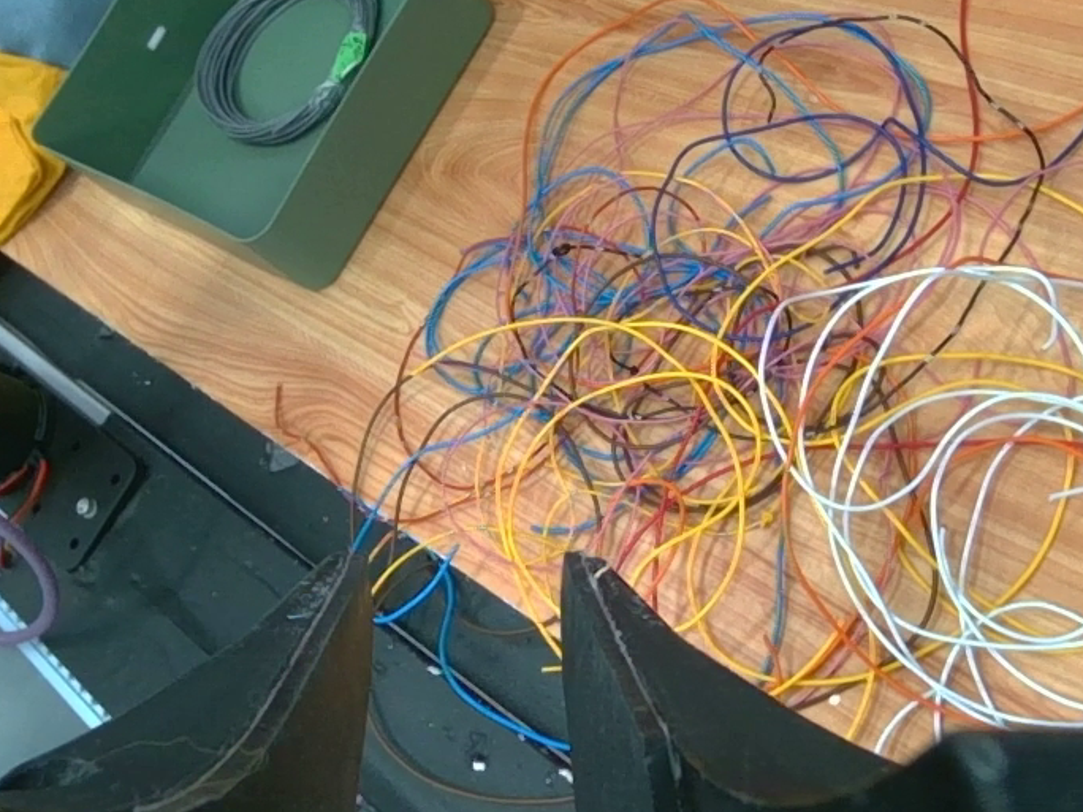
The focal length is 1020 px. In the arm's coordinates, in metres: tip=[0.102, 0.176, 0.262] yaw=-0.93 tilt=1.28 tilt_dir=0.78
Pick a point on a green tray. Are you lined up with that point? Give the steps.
Green tray: pixel (325, 176)
Where the gripper would land if it went straight down: (768, 738)
Error right in the image ≈ -0.169 m
Error up in the image ≈ 0.262 m
Image right, in the arm's axes = (cos(yaw), sin(yaw)) = (cos(-0.93), sin(-0.93)) = (0.598, -0.802)
Image up, in the arm's axes = (-sin(yaw), cos(yaw)) = (0.802, 0.598)
Move = error right × image right + error up × image up = -0.169 × (0.598, -0.802) + 0.262 × (0.802, 0.598) = (0.109, 0.292) m
Goal = tip + move = (0.102, 0.176) + (0.109, 0.292) = (0.211, 0.468) m
Length of the move = √(0.109² + 0.292²) = 0.312 m
Lined up (within 0.02 m)? 0.312 ≥ 0.02, so no
